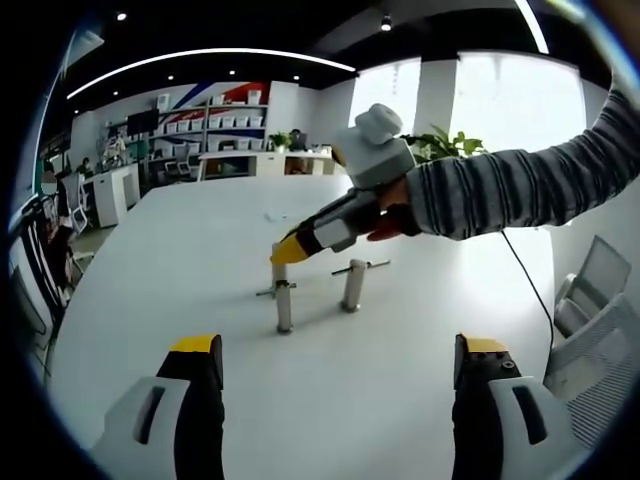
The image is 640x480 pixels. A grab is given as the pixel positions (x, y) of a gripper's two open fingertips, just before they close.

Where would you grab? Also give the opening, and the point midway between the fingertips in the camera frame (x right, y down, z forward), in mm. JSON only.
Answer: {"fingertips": [[329, 285], [376, 286]], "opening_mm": 55, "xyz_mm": [23, 48, 238]}

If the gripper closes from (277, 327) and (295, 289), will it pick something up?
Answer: Yes

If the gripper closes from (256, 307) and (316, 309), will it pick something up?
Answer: Yes

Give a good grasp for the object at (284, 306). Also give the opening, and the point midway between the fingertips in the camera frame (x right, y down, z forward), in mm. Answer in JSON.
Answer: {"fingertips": [[262, 300], [310, 314]], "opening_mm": 51, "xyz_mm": [-47, 61, 197]}

